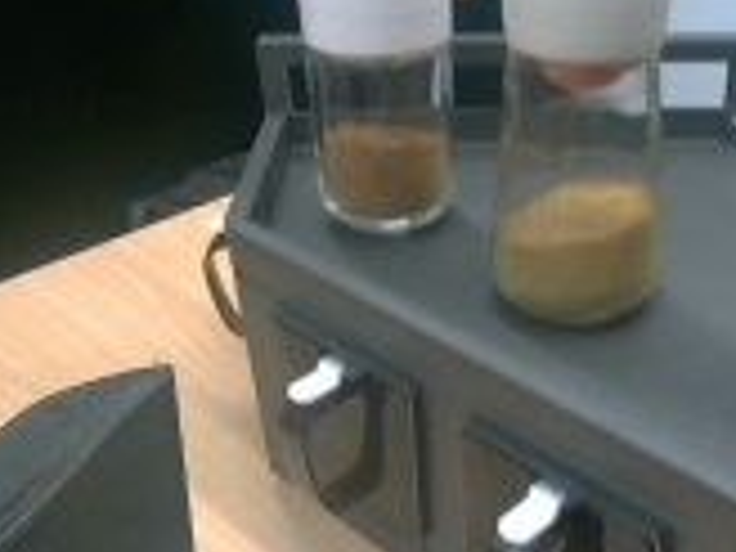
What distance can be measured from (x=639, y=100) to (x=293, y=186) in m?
0.20

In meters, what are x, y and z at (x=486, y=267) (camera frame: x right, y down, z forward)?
(0.049, -0.003, 0.398)

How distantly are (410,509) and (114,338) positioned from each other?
28.8 cm

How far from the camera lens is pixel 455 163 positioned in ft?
1.62

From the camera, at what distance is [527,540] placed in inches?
11.70

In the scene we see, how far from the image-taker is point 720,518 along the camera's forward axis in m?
0.26

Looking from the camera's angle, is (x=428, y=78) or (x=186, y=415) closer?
(x=428, y=78)

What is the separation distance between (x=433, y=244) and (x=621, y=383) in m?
0.12

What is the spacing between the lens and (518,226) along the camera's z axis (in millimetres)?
349

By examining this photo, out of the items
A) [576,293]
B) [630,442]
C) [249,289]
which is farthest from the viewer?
[249,289]

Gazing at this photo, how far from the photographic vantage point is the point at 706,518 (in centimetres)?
26.7

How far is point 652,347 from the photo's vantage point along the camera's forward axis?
1.110ft

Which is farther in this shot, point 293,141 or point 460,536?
point 293,141

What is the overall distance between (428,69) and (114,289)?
35.4 centimetres

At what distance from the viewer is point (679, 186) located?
45.3 centimetres

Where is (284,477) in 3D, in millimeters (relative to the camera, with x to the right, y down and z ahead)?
(-40, 101, 499)

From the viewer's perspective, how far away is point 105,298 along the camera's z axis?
0.68 meters

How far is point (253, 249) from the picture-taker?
0.41 metres

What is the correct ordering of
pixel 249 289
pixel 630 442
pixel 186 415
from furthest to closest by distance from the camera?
pixel 186 415
pixel 249 289
pixel 630 442

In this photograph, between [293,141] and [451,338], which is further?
[293,141]

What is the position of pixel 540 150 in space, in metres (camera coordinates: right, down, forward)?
(0.059, -0.043, 0.331)

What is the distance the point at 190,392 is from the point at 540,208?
11.62 inches

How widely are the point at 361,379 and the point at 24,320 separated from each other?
34.3 cm
